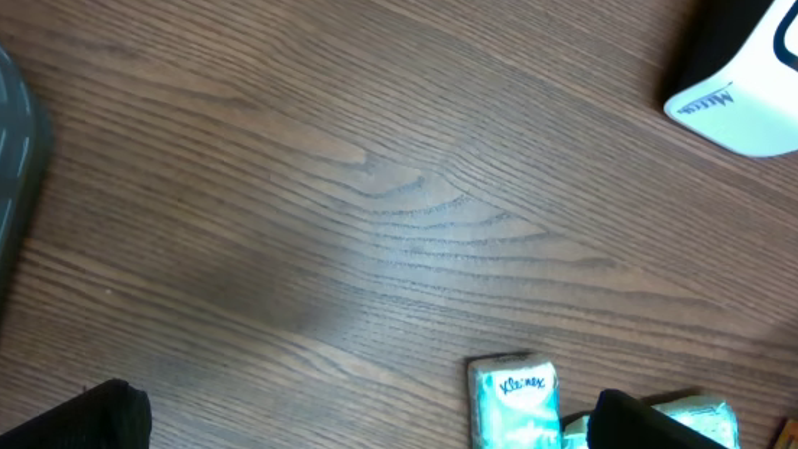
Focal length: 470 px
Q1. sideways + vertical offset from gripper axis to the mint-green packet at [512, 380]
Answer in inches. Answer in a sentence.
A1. The alignment correction needed for the mint-green packet at [512, 380] in the gripper frame is 3.5 inches right and 5.0 inches down.

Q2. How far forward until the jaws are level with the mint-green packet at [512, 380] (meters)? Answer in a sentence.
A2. Projected onto the approach axis, the distance from the fingertips to the mint-green packet at [512, 380] comes to 0.150 meters.

